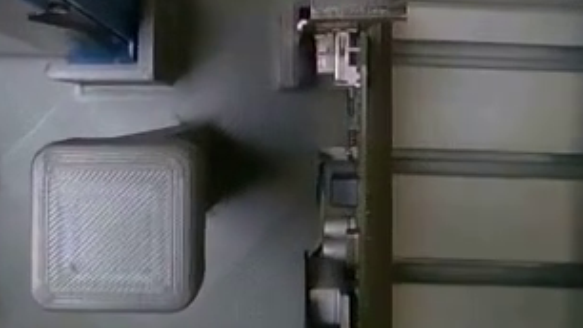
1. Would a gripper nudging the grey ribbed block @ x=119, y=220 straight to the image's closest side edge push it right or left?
Left.
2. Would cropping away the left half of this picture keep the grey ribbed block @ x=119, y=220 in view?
No.
